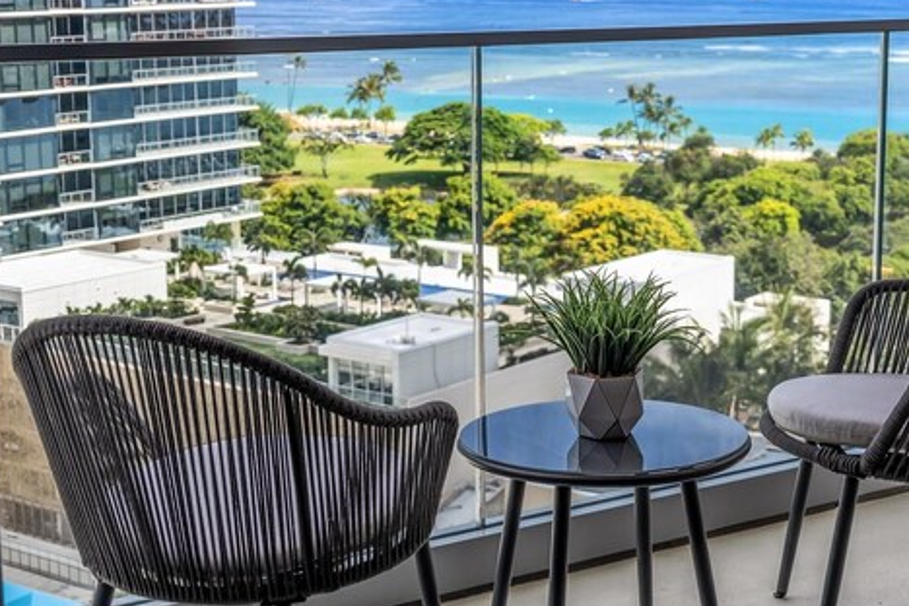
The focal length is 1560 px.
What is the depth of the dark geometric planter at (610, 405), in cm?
268.4
